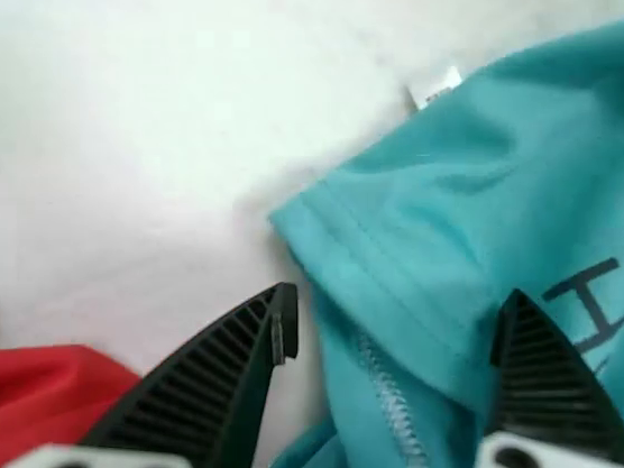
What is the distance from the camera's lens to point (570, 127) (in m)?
0.13

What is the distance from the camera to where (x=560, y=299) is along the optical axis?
131mm

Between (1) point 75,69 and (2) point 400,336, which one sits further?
(1) point 75,69

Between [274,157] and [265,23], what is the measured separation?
4.0 cm

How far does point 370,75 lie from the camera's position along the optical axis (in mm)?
151

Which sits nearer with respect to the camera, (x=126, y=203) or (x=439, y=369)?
(x=439, y=369)

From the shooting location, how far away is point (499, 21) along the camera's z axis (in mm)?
142

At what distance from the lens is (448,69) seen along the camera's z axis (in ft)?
0.48

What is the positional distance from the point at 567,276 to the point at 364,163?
0.06 m

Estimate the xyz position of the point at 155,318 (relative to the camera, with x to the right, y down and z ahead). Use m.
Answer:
(-0.055, 0.029, 0.180)

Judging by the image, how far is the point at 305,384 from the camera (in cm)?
17.6

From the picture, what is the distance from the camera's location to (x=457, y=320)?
0.13m

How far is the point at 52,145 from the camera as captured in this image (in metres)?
0.17

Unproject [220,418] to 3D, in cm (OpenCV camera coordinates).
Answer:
(-1.6, 3.2, 8.9)

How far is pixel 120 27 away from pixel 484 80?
110mm

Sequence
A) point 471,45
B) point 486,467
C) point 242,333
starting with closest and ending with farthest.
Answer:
point 486,467 < point 242,333 < point 471,45

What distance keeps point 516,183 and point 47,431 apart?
14.6 cm

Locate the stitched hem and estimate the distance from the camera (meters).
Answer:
(412, 296), 0.133 meters
